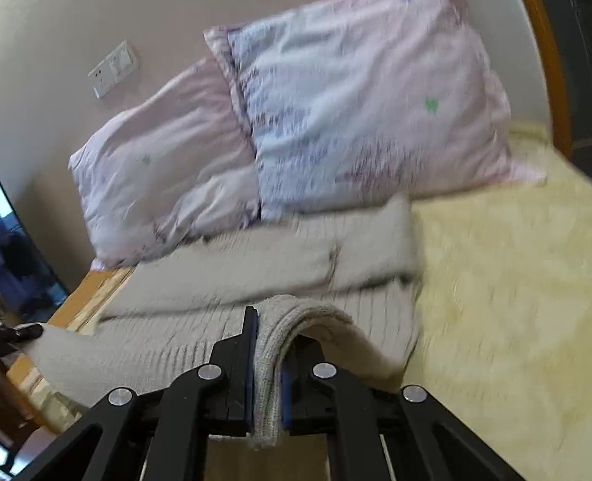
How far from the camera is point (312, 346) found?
94mm

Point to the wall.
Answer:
(32,30)

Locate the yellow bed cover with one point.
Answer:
(527, 313)

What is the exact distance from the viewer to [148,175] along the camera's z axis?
1.663ft

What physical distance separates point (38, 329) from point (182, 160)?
0.385 metres

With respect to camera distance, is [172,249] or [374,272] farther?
[172,249]

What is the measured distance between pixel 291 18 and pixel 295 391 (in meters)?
0.528

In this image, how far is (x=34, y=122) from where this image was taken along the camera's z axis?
63.8cm

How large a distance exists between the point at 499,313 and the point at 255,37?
0.534 metres

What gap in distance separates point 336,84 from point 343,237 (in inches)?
8.77

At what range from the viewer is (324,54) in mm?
381

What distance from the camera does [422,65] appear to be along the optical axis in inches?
12.95

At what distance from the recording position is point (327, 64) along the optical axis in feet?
1.248

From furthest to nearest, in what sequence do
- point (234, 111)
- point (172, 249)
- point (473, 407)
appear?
point (172, 249) → point (234, 111) → point (473, 407)

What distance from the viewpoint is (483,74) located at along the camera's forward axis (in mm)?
321

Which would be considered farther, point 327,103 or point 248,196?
point 248,196

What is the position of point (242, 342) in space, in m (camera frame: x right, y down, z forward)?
(-0.018, 0.035, 0.094)

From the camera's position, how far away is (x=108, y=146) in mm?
497

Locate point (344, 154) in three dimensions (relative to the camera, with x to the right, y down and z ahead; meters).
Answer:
(0.071, -0.123, 0.402)
